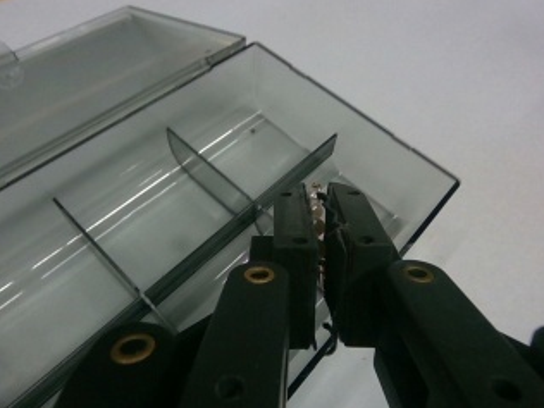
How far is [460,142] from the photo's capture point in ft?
0.764

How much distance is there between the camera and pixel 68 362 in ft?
0.472

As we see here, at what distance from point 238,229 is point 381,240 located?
107 millimetres

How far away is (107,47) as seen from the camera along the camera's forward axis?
9.58 inches

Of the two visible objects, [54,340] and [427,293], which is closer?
[427,293]

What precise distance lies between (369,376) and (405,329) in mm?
108

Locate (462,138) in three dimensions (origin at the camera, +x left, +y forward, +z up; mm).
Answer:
(-121, 234, 42)

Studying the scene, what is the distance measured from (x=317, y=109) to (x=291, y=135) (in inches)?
1.23

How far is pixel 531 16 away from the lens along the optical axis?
0.320 meters

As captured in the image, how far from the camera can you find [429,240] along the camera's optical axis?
19.3 centimetres

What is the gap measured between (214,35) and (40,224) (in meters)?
0.170

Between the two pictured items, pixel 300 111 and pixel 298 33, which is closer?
pixel 300 111

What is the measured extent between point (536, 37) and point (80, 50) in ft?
1.153

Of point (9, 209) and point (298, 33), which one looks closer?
point (9, 209)

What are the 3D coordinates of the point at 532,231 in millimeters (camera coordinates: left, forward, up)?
(-145, 202, -15)

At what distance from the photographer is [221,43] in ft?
0.846

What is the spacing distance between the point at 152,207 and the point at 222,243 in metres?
0.041

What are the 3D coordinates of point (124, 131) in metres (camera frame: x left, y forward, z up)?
(0.067, 0.171, 0.033)

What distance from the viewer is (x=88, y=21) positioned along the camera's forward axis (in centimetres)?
25.4

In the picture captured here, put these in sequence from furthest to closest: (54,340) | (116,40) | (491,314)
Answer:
(116,40) → (491,314) → (54,340)

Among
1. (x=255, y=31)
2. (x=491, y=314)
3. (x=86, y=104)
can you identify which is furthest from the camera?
(x=255, y=31)

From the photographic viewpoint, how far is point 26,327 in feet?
0.498

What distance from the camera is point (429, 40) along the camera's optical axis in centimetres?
28.7
